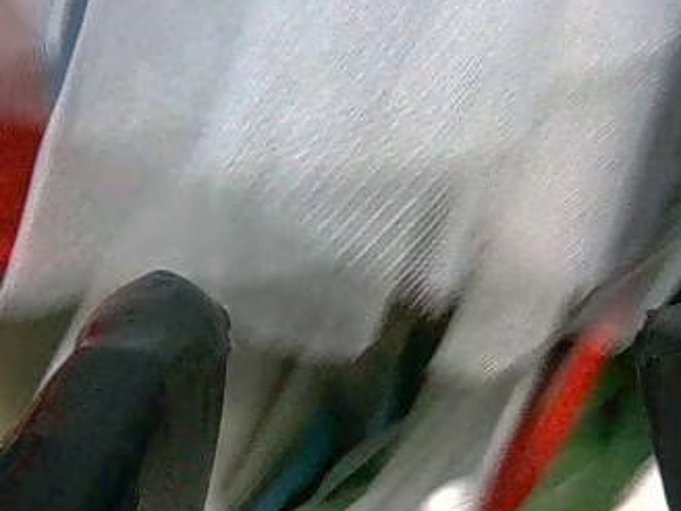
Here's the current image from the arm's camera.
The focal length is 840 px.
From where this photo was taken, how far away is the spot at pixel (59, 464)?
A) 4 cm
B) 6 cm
B)
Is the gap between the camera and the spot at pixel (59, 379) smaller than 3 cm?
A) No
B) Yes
A)
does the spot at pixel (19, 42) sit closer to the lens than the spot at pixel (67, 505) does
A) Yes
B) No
B)
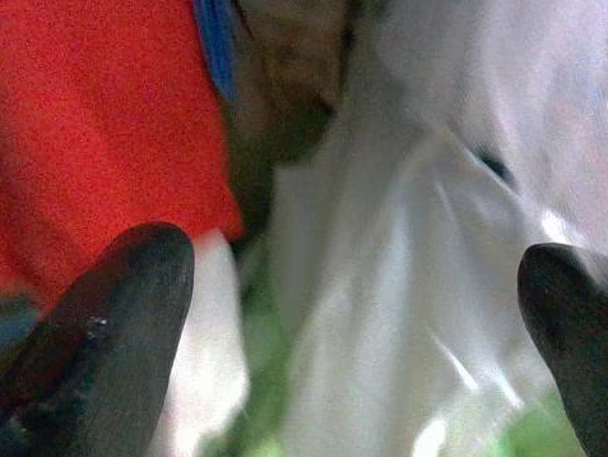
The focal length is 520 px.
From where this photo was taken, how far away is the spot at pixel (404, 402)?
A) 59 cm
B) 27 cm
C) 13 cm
B)
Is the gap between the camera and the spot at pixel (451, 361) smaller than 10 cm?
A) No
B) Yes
A)
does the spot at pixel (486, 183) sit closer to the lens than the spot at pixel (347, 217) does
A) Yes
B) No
A)
